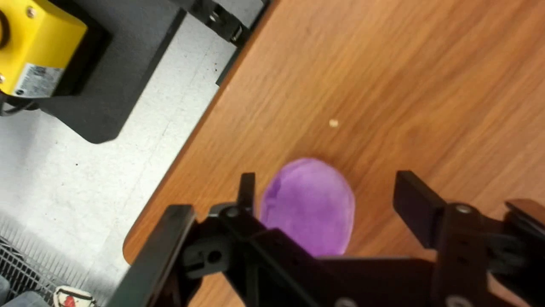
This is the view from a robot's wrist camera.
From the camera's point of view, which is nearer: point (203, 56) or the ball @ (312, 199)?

The ball @ (312, 199) sits closer.

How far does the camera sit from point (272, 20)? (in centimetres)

About 20 cm from the camera.

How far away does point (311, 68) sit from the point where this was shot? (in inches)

The camera is 8 in from point (311, 68).

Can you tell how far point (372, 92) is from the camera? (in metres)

Maybe 0.20 m.

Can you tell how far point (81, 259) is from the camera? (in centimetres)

I'd say 112 cm.

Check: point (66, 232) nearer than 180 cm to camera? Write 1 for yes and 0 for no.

1

